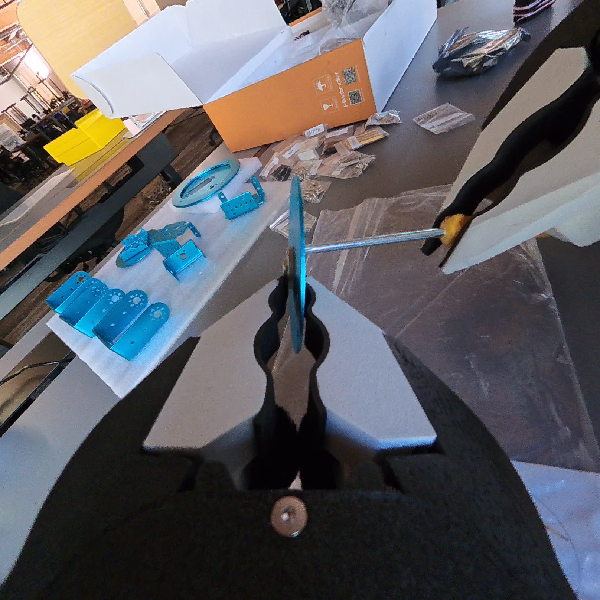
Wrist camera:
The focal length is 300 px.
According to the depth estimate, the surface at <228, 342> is 93 mm from the camera.
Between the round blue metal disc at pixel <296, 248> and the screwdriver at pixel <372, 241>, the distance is 45 mm.
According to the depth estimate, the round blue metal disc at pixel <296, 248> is 120 mm from the camera.
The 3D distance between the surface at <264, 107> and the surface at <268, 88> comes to 30 mm.
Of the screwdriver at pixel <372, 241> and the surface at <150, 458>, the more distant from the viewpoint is the screwdriver at pixel <372, 241>.
